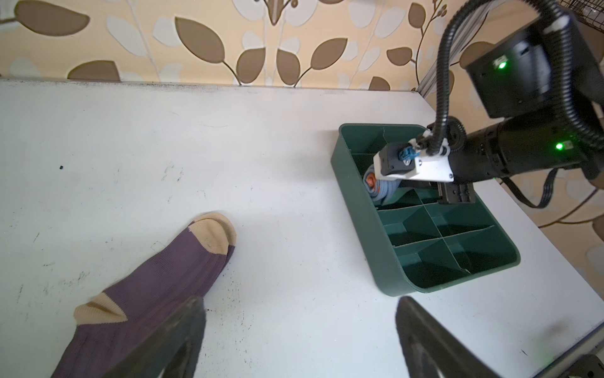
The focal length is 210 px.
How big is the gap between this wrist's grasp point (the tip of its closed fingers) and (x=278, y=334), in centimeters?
23.2

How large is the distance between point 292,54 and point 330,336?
60.7 centimetres

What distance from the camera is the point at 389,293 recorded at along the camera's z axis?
0.33 metres

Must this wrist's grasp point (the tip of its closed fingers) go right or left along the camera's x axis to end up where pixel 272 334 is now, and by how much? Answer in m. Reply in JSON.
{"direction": "left", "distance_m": 0.038}

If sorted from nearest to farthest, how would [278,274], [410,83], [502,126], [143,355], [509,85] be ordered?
[143,355], [509,85], [502,126], [278,274], [410,83]

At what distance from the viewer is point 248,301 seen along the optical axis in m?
0.30

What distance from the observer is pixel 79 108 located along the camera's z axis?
0.41 metres

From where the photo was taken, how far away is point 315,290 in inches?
12.69

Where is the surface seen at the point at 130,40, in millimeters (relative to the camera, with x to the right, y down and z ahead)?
(-367, -296, 448)

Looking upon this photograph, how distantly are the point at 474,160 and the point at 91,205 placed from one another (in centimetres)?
52.6

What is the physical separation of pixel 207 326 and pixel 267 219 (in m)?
0.16

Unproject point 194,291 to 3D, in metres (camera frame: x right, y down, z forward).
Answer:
(-0.143, 0.129, 0.282)

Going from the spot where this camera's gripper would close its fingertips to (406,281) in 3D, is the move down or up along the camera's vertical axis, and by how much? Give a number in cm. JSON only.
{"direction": "down", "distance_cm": 6.2}

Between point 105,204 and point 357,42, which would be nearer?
point 105,204

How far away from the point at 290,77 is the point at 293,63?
3.6 centimetres

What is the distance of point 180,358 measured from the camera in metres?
0.08

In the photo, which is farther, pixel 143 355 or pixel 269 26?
pixel 269 26

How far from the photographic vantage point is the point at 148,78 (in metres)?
0.51

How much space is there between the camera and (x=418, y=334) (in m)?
0.08

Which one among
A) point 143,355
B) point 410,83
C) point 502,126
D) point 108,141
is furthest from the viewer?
point 410,83

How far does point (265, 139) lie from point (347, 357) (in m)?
0.40

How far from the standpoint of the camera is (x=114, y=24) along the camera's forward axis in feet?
1.39

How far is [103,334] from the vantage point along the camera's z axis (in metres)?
0.24

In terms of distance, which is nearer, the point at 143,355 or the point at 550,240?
the point at 143,355

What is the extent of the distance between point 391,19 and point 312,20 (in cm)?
23.1

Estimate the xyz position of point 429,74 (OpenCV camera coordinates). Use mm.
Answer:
(465, -387, 764)

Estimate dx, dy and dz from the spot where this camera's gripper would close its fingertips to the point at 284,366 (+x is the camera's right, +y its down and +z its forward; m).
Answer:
(-0.021, 0.159, 0.171)
